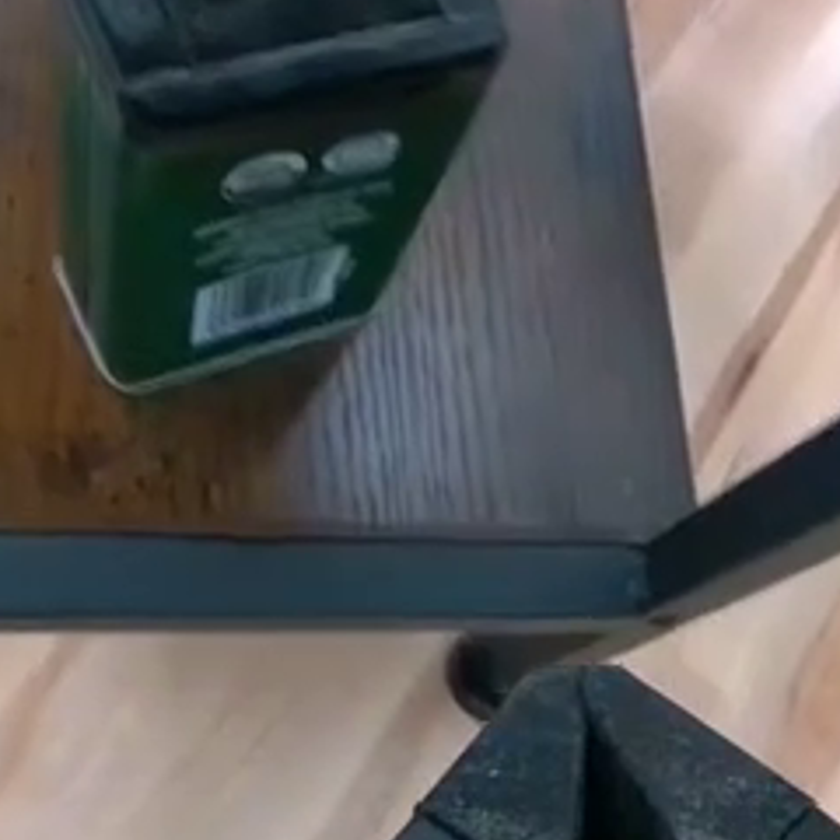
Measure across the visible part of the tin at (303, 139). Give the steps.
Actual size: about 6.0 cm
Edges: (65, 137), (463, 142)
Size in pixels = sqrt((463 - 65)^2 + (142 - 137)^2) = 398 px
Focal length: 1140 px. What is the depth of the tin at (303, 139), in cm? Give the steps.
Depth = focal length * actual size / size in pixels = 1140 * 6.0 / 398 = 17.2 cm
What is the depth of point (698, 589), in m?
0.214
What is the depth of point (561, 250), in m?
0.250
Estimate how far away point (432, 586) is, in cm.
21.7
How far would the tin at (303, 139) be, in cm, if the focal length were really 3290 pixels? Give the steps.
Depth = focal length * actual size / size in pixels = 3290 * 6.0 / 398 = 49.6 cm
